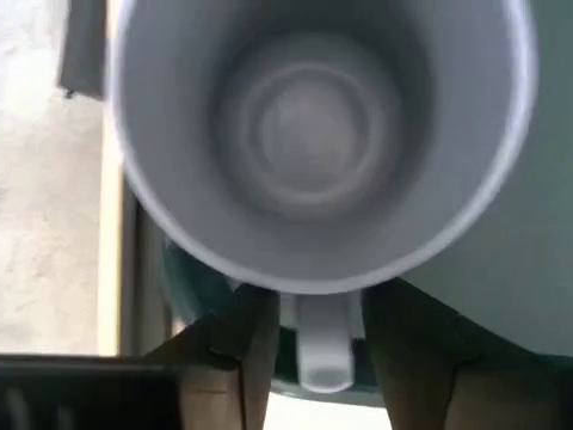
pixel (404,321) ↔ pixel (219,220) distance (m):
0.05
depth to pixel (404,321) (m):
0.08
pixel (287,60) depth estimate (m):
0.14
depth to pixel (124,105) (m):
0.08
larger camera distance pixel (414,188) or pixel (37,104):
pixel (37,104)
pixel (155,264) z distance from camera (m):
0.16
